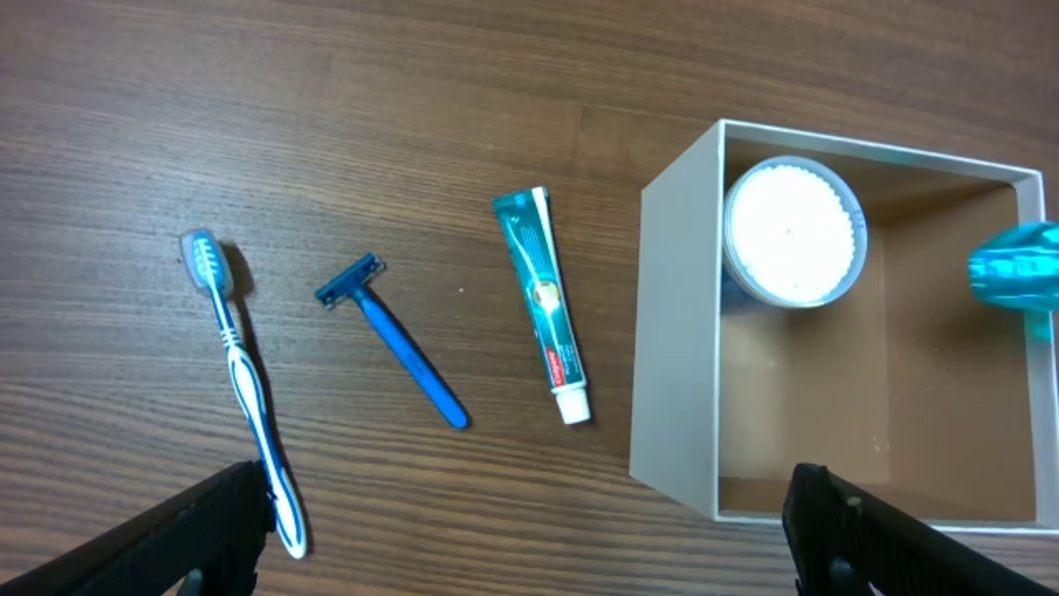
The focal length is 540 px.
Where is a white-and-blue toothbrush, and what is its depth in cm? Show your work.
Location: (204, 257)
Edges: (195, 230), (305, 554)
Apparent size = sqrt((305 - 195)^2 + (554 - 230)^2) = 342 px
Real size: about 18.5 cm
Depth = focal length * real size / apparent size = 540 * 18.5 / 342 = 29.2 cm
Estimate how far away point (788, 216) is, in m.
0.279
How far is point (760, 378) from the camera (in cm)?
35.0
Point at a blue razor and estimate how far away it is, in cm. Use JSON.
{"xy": [348, 287], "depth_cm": 30.5}
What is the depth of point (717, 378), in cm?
23.7
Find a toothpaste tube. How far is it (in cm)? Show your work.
Location: (520, 207)
Edges: (518, 192), (590, 418)
Apparent size = sqrt((590 - 518)^2 + (418 - 192)^2) = 237 px
Real size: about 14.3 cm
Depth = focal length * real size / apparent size = 540 * 14.3 / 237 = 32.6 cm
